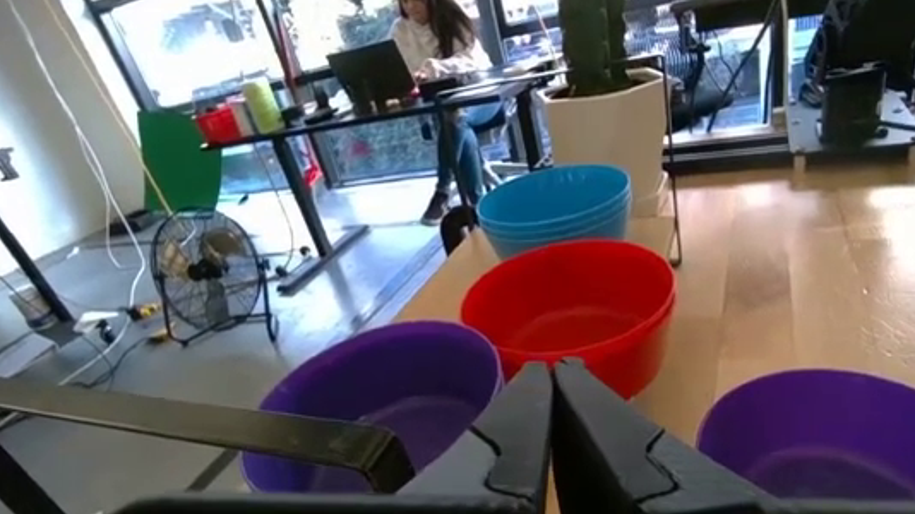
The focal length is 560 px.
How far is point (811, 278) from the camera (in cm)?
44.9
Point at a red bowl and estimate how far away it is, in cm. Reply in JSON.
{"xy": [574, 300], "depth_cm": 37.9}
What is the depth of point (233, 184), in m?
3.80
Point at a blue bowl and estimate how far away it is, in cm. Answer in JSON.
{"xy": [552, 197], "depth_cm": 47.2}
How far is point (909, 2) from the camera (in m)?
0.52
